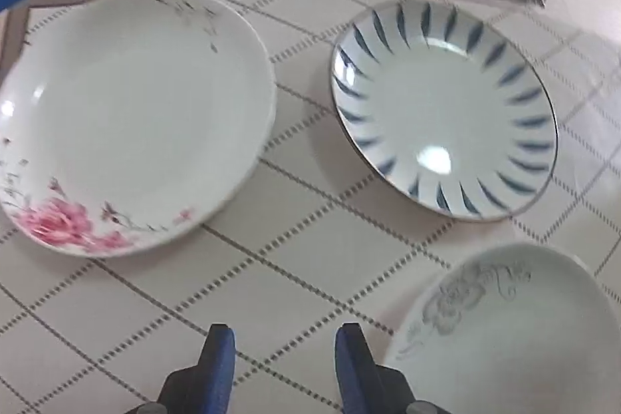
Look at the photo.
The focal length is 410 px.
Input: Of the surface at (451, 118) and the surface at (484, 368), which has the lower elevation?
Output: surface at (451, 118)
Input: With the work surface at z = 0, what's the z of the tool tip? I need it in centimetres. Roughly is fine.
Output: 13
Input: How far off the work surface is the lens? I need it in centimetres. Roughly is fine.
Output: 26
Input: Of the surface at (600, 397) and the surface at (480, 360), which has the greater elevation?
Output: surface at (600, 397)
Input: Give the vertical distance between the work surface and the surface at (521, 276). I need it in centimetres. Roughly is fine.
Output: 4
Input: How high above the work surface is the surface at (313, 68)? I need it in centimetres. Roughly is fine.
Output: 0
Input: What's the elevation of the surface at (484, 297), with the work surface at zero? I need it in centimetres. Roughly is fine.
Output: 3
